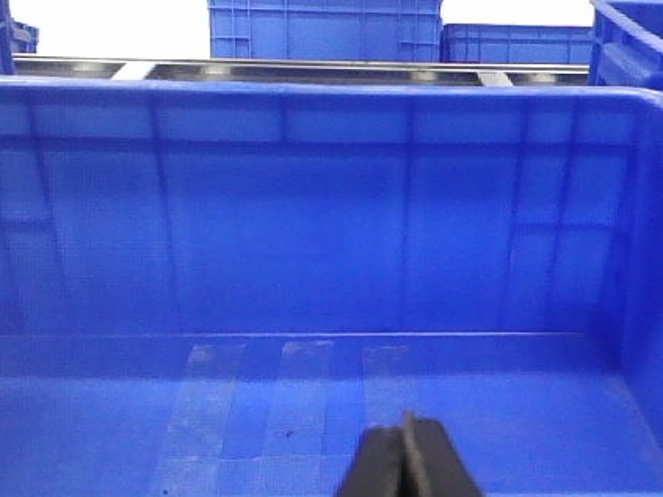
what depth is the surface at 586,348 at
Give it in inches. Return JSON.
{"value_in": 17.3}
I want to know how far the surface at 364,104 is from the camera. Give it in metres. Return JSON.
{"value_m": 0.396}
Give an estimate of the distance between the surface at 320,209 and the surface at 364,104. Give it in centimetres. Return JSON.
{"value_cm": 6.3}
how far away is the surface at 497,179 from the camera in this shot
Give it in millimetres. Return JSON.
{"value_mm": 412}
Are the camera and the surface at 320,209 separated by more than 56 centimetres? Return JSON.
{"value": false}
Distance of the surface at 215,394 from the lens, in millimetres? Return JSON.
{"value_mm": 417}
